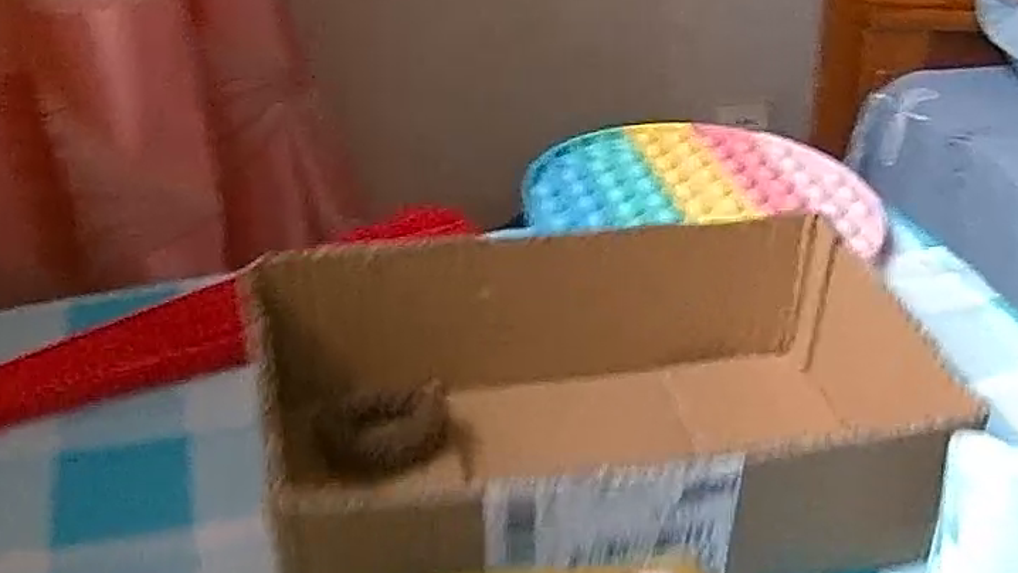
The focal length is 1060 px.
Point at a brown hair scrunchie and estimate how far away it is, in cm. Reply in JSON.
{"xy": [367, 433], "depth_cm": 37.3}
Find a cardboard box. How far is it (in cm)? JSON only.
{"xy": [730, 395], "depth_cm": 40.2}
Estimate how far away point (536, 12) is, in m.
1.14
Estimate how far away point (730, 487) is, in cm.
28.8
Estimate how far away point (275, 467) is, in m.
0.28
